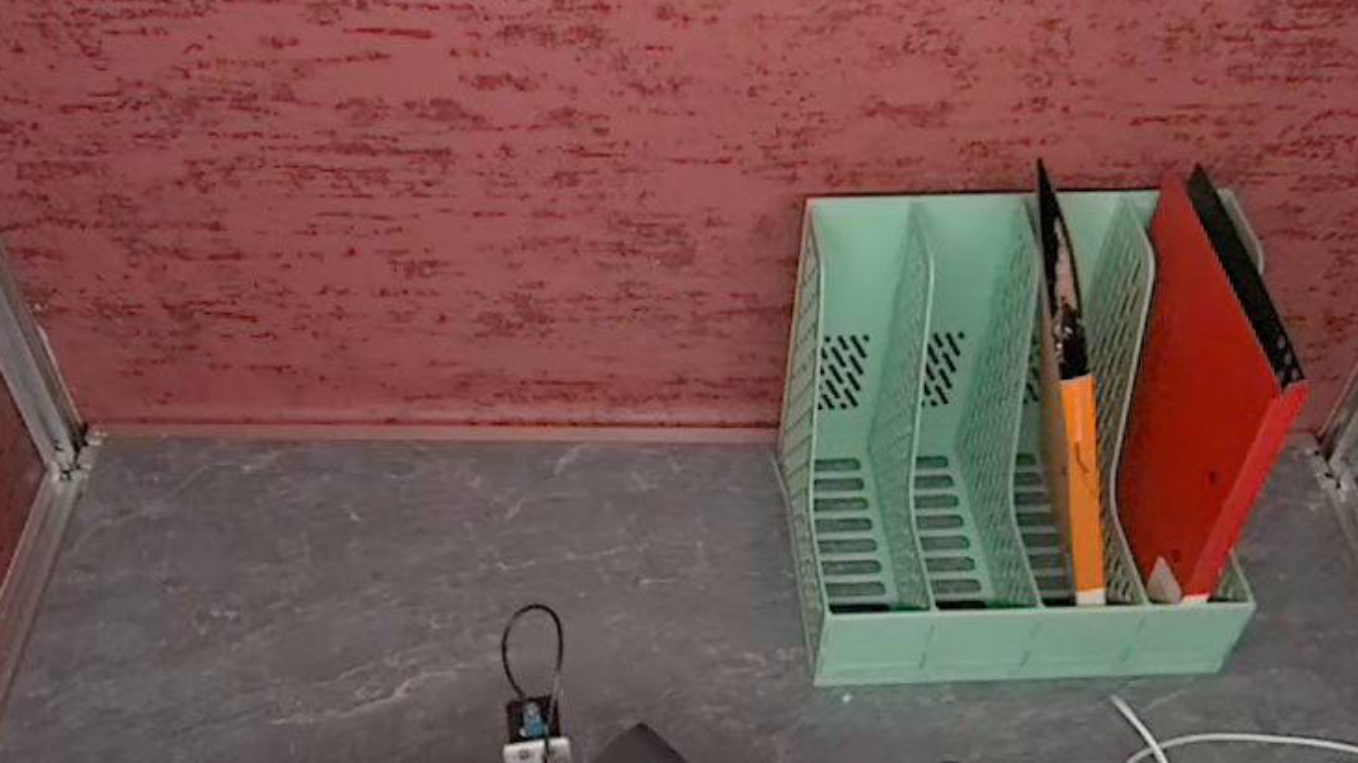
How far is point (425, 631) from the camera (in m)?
1.096
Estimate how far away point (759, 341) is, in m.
1.187
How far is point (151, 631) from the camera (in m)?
1.095
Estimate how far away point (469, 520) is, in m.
1.172
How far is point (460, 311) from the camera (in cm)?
116.8
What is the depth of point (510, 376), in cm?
122.7
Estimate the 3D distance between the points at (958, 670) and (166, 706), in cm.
62.1
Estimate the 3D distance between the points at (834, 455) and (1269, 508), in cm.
38.6
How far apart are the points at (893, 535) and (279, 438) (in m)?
0.559
